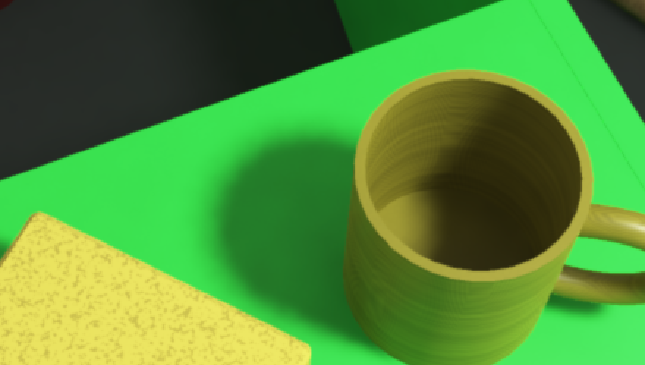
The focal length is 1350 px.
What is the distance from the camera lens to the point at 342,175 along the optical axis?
1.507ft

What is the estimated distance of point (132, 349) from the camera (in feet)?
1.280

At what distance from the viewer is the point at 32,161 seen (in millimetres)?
812

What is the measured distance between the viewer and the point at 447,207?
0.451m

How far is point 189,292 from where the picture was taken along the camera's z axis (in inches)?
15.69
